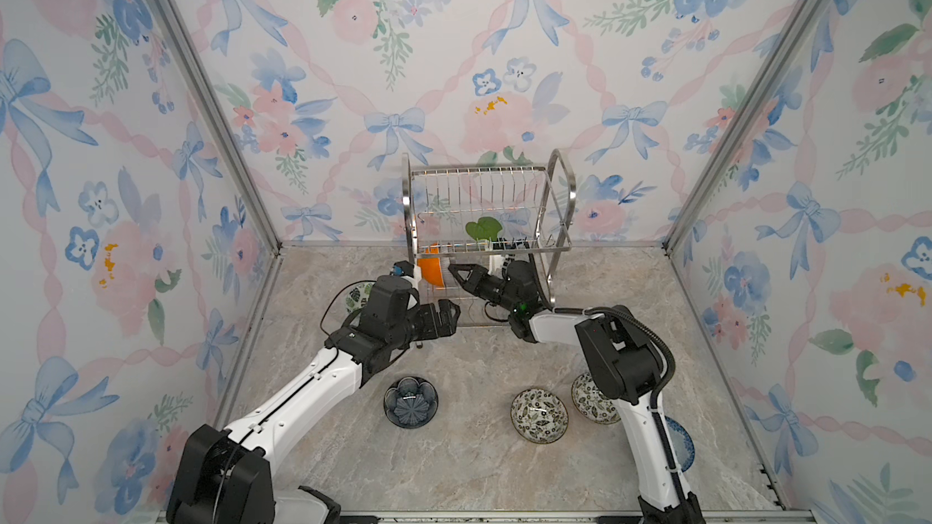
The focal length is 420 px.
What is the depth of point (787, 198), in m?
0.847
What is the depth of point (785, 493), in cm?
85.2
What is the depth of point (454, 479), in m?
0.823
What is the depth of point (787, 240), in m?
0.847
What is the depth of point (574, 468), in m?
0.838
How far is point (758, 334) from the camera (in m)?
0.921
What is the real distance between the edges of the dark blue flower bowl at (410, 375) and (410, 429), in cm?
11.1
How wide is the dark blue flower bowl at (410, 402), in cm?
11.4
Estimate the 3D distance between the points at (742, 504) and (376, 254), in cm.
101.6
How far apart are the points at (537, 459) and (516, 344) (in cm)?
27.5
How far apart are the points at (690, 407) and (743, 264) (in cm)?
36.1
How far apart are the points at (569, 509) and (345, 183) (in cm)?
92.0
